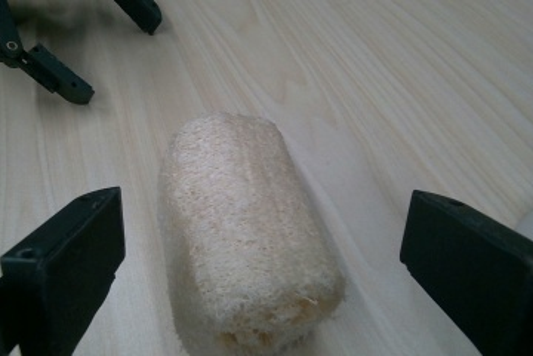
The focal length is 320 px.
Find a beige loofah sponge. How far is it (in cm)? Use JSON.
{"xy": [255, 281], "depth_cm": 9.8}
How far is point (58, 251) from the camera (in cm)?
6.0
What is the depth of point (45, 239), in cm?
6.2
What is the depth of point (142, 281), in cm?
15.9
